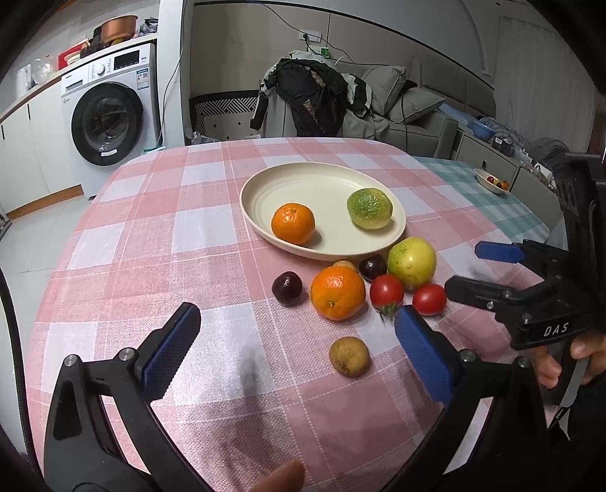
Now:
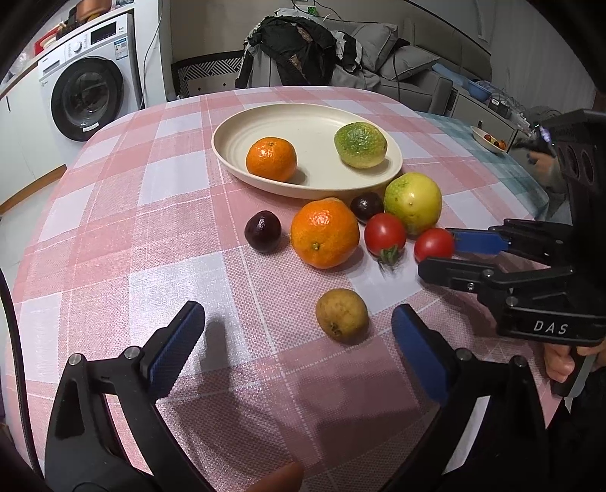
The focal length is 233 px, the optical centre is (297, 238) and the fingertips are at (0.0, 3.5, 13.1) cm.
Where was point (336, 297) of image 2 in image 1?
[345, 343]
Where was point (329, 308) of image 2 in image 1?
[339, 351]
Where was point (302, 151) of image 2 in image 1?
[317, 212]
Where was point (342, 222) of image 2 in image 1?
[352, 286]
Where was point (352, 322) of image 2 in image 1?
[357, 362]
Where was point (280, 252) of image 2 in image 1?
[301, 305]
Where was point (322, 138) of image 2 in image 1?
[336, 199]
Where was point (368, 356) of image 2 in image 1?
[369, 388]
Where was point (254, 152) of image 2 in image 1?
[279, 217]
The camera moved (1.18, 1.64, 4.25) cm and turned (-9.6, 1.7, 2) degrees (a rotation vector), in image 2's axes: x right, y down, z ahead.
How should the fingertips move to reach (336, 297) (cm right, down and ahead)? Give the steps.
In image 1: (345, 343)
Lens distortion: small
Without the rotation = (345, 343) rotated by (9.6, -1.7, -2) degrees = (338, 297)
Parallax in x = 338 − 336 = 2 px, too small to triangulate
Depth ≈ 13.4 cm
Right of the camera = (x − centre x) × depth / focal length = (336 − 297) × 13.4 / 233 = 2.2 cm
Down from the camera = (y − centre y) × depth / focal length = (297 − 238) × 13.4 / 233 = 3.4 cm
Offset = (right, down, depth) − fingertips = (2.2, 3.4, 13.4) − (0.0, 3.5, 13.1) = (2.2, -0.1, 0.3) cm
Would closing now pinch that exact spot? maybe
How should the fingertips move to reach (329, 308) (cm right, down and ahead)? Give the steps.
In image 1: (339, 351)
Lens distortion: small
Without the rotation = (339, 351) rotated by (9.6, -1.7, -2) degrees = (333, 304)
Parallax in x = 333 − 329 = 4 px, too small to triangulate
Depth ≈ 13.2 cm
Right of the camera ≈ 1.9 cm
Down from the camera ≈ 4.1 cm
Offset = (right, down, depth) − fingertips = (1.9, 4.1, 13.2) − (0.0, 3.5, 13.1) = (1.9, 0.6, 0.1) cm
Would closing now pinch that exact spot? yes
